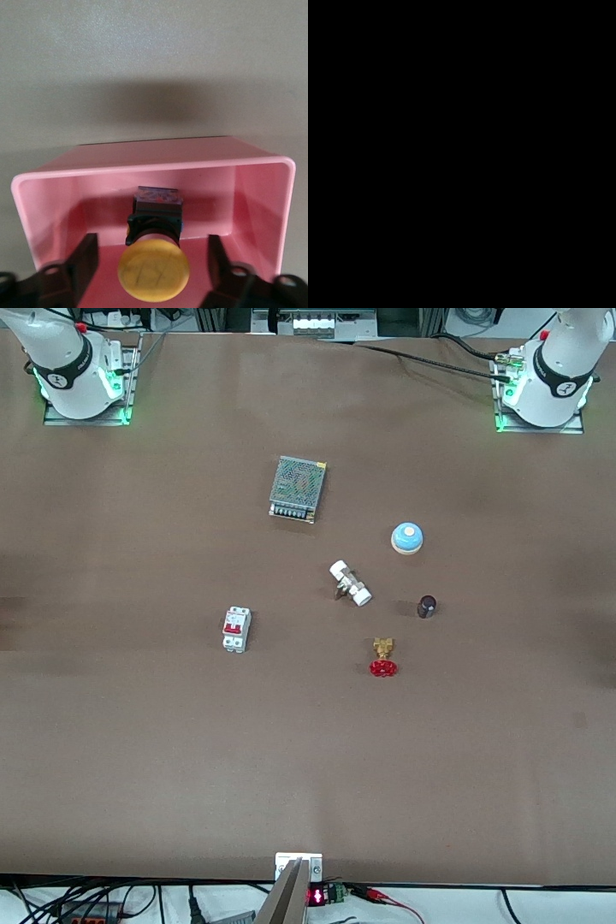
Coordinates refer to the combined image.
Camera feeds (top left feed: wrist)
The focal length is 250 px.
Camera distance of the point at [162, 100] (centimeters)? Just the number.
18.1

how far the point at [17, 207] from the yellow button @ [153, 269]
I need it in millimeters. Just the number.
75

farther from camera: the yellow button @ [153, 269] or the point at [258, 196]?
point at [258, 196]

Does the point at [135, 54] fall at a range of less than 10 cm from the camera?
No

